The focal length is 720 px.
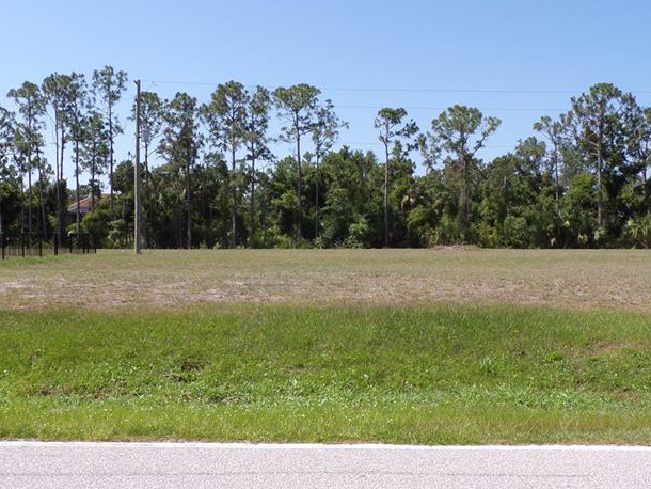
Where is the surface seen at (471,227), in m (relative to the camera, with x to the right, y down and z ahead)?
(14.30, -1.61, 70.49)

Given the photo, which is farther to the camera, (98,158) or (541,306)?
(98,158)

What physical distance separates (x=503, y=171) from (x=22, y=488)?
73.7 meters

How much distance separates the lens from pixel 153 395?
922 cm

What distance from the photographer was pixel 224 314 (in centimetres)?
1309

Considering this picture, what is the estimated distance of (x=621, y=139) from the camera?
2850 inches

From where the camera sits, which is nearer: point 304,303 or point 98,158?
point 304,303

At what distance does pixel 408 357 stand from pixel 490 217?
62.7m

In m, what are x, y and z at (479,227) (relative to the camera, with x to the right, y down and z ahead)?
(15.08, -1.61, 70.25)

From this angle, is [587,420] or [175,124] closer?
[587,420]

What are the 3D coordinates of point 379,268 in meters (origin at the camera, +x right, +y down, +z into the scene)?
(2.19, 0.98, 29.15)

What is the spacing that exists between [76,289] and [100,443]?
490 inches

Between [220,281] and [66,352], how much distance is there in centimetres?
1075

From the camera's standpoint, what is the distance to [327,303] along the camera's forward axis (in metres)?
14.8

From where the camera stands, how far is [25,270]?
2525 cm

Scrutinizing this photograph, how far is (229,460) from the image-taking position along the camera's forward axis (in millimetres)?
5630

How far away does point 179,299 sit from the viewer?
15811 millimetres

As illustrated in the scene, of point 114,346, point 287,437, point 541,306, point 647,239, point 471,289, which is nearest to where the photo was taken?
point 287,437

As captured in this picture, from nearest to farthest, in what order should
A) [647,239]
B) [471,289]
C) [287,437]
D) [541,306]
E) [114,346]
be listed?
[287,437] < [114,346] < [541,306] < [471,289] < [647,239]

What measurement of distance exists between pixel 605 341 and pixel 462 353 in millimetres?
2418

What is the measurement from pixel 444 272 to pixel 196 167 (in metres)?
50.8

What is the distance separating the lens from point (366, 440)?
6395mm

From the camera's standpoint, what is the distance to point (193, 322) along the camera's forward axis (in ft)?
40.2
